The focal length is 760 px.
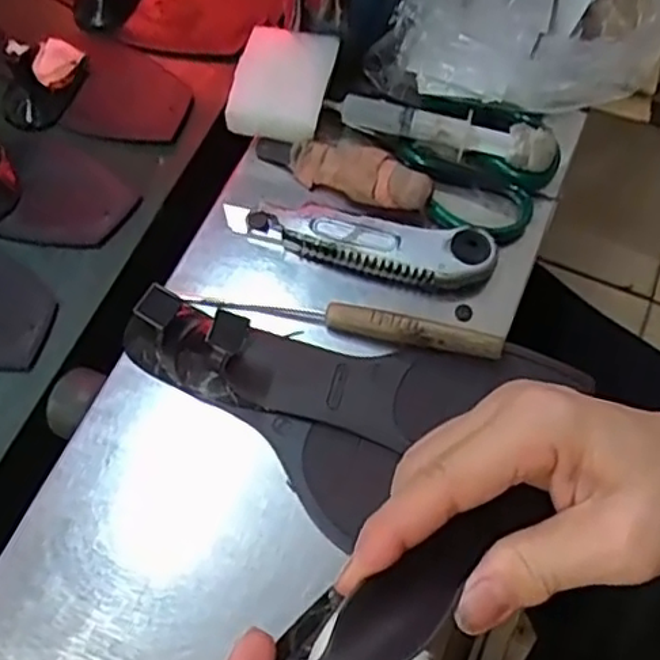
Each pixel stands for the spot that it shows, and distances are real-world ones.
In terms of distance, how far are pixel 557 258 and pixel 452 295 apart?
102.1 centimetres

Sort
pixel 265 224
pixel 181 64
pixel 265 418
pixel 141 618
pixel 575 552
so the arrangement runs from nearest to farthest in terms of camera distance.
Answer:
pixel 575 552 < pixel 141 618 < pixel 265 418 < pixel 265 224 < pixel 181 64

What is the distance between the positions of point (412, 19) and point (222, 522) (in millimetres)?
313

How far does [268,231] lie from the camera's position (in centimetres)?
46.2

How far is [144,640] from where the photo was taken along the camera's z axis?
14.69 inches

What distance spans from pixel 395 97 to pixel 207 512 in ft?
0.958

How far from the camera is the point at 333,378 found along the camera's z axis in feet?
1.381

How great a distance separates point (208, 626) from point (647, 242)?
1282 millimetres

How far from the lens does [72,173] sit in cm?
51.1

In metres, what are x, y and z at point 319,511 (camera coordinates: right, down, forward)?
(-0.005, 0.094, 0.399)

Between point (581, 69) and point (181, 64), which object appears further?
point (181, 64)

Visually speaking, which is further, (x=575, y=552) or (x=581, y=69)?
(x=581, y=69)

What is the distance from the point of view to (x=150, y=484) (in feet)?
1.338

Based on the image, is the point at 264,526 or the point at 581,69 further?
the point at 581,69

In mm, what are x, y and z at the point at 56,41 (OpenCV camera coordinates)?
(-195, -205, 545)

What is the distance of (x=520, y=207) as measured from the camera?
47.9 cm

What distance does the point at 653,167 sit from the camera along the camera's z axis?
146.3 centimetres

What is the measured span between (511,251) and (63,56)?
0.340 meters

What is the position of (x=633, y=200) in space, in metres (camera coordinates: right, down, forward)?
(0.575, -0.246, 1.431)

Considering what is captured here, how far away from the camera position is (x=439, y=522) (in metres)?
0.251

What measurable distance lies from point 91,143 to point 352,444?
0.279 m

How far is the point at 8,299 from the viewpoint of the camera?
1.541 feet

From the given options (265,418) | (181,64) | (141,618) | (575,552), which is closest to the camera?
(575,552)
